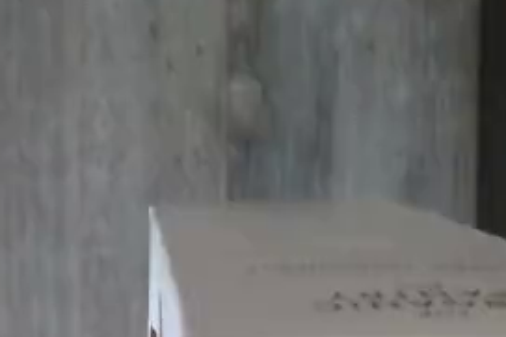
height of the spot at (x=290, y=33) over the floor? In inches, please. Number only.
0.0
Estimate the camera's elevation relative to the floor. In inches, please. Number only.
16.5
